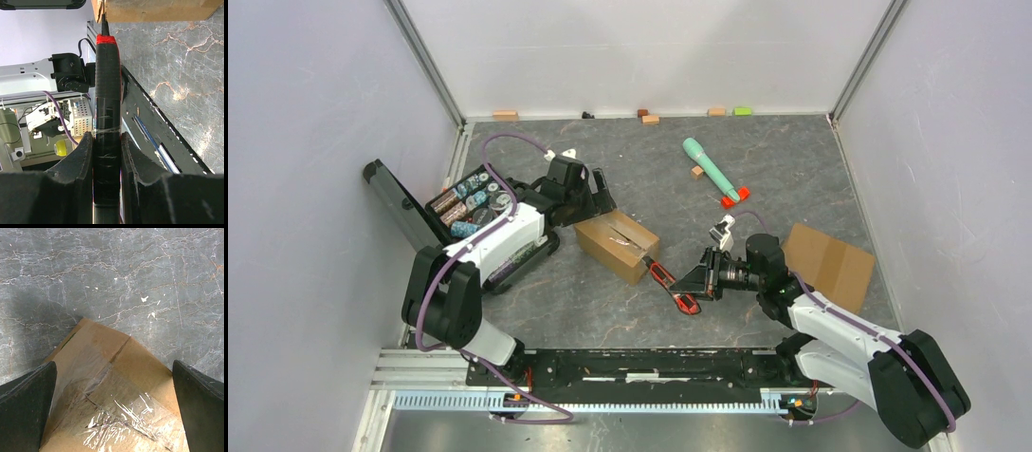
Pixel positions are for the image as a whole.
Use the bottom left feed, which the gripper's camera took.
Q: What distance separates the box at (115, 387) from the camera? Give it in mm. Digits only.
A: 135
